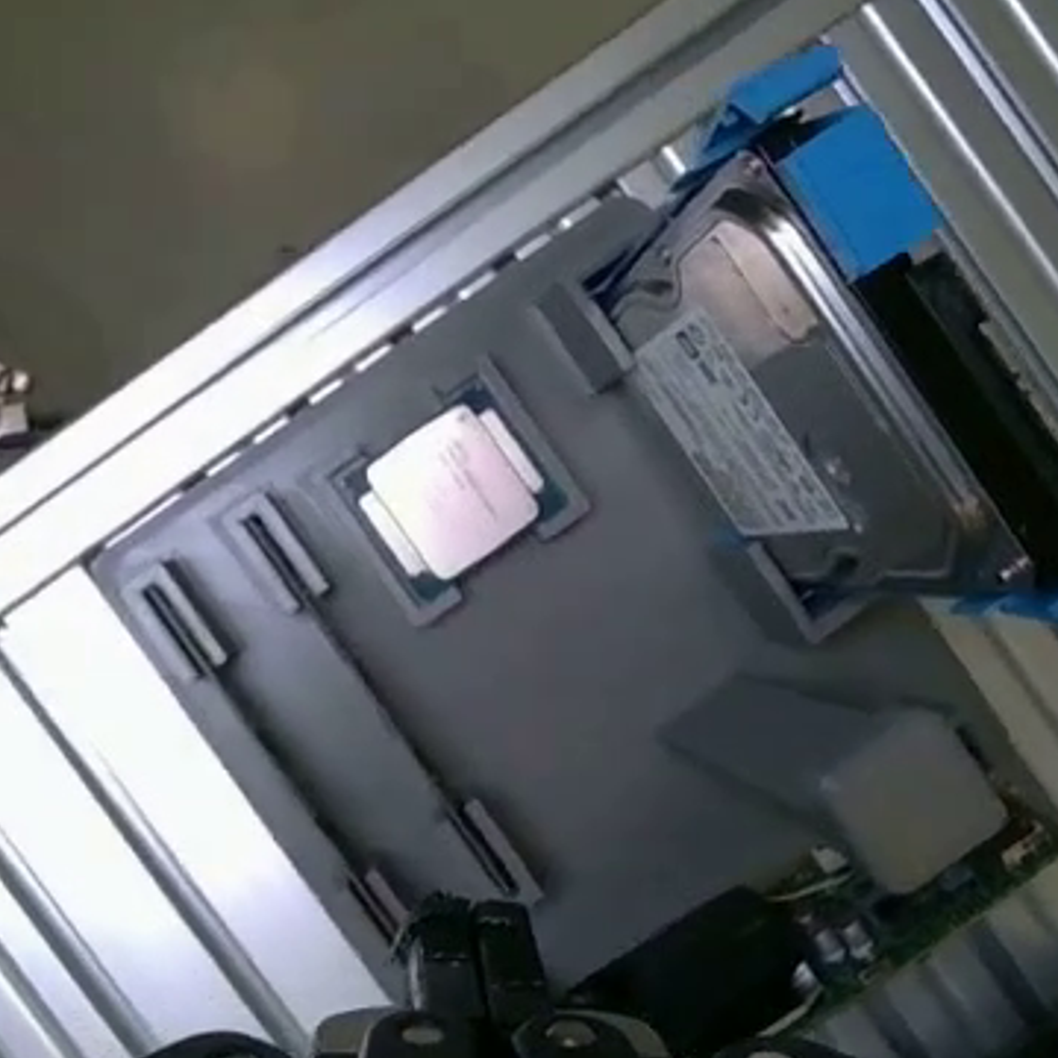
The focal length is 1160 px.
A grasp on the square silver processor seen at (456, 492) requires a jaw opening of about 50 millimeters.
Of the square silver processor seen at (456, 492) and the hard drive, the camera is farther from the square silver processor.
